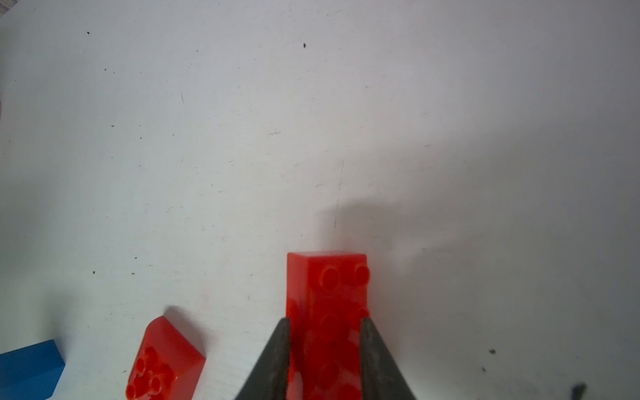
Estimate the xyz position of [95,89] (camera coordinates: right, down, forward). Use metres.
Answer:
(-0.221, -0.102, 0.233)

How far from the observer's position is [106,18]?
0.244 metres

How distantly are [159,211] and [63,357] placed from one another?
0.151m

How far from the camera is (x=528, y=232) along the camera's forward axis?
0.098m

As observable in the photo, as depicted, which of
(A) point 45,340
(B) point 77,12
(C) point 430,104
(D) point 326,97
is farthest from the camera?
(B) point 77,12

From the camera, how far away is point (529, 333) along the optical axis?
0.094 m

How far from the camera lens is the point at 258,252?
14.2cm

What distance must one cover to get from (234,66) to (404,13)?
0.114m

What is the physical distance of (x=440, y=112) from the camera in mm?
115

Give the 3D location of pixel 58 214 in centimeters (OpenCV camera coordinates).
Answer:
(-25.0, 1.3, 22.7)

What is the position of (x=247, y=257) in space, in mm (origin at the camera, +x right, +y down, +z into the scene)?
(-44, 32, 144)

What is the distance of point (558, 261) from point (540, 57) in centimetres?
8.2

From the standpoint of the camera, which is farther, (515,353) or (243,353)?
(243,353)

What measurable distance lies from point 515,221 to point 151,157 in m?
0.236

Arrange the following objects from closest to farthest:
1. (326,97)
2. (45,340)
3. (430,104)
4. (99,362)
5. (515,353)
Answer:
(515,353)
(430,104)
(326,97)
(99,362)
(45,340)

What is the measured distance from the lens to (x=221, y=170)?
0.523 feet

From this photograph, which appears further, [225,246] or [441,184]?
[225,246]

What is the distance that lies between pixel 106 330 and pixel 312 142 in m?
0.207

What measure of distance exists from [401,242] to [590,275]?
68 mm

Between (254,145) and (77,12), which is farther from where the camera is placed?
(77,12)

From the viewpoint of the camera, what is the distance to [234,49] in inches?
6.69

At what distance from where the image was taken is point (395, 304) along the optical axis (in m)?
0.113

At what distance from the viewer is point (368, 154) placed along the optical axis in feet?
0.410
